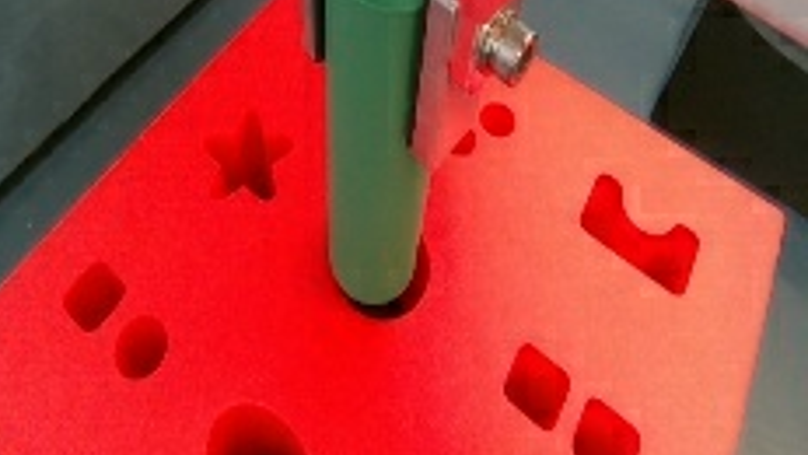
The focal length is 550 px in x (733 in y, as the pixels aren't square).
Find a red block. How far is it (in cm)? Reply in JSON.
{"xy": [543, 439], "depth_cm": 17.5}
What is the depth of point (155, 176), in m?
0.219
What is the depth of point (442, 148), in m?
0.134
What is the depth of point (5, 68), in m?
0.270
